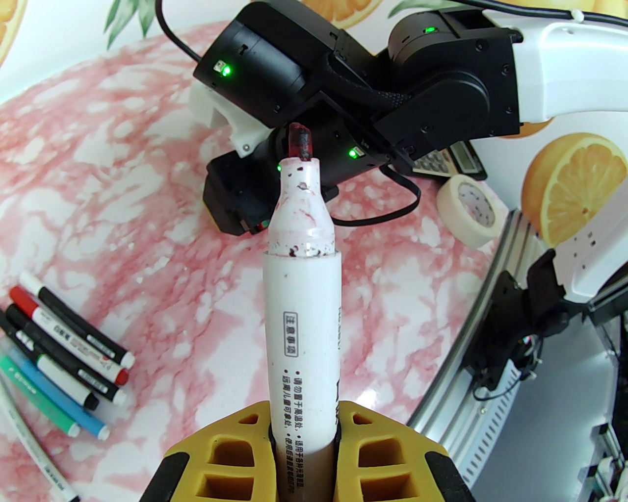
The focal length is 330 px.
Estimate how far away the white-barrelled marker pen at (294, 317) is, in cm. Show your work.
Physical size ~ 1.5 cm
Edges: (265, 317), (340, 317)
Size in the image = 340 - 265 = 75 px
Depth = focal length * physical size / size in the image = 330 * 1.5 / 75 = 6.6 cm
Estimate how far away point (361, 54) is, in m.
0.16
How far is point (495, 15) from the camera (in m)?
0.11
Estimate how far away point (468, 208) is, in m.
0.47
